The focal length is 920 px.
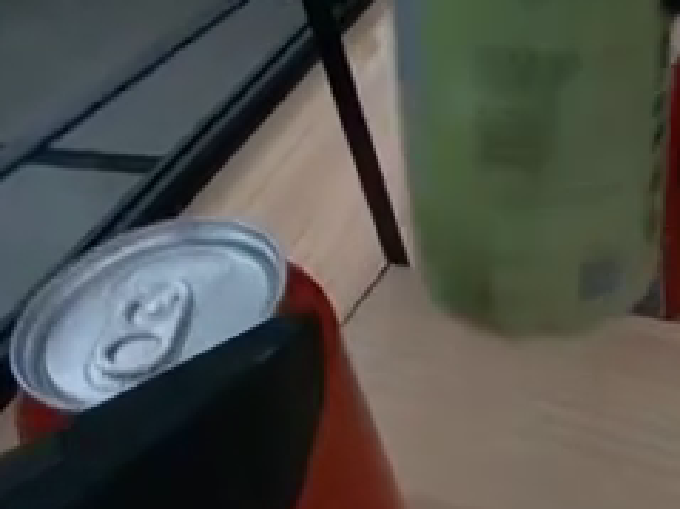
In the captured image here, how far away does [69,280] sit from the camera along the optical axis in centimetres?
21.3

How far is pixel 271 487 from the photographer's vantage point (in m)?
0.097

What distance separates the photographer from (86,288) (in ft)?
0.689

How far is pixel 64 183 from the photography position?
228.3cm

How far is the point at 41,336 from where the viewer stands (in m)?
0.203

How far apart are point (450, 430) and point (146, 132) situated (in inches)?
85.18

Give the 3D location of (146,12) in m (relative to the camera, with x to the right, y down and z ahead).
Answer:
(-0.563, -0.732, 2.949)

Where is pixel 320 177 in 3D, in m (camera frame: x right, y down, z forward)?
(-0.009, -0.043, 0.530)

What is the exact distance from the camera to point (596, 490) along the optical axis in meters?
0.278

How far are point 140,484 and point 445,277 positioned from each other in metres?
0.161

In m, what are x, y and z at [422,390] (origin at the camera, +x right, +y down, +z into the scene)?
(0.030, 0.048, 0.329)

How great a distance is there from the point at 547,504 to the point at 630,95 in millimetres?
142

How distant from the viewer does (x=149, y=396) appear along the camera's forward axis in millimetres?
88

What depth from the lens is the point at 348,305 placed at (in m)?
0.441

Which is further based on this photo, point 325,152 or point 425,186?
point 325,152

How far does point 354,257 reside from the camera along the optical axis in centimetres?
46.8

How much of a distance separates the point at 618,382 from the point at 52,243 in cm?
191.9

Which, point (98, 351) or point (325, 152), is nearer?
point (98, 351)

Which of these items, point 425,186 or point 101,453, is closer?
point 101,453

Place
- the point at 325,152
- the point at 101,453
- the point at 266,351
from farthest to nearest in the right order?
1. the point at 325,152
2. the point at 266,351
3. the point at 101,453

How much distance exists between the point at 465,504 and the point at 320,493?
0.099 meters

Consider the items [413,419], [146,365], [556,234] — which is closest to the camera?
[146,365]

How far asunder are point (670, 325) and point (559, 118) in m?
0.156
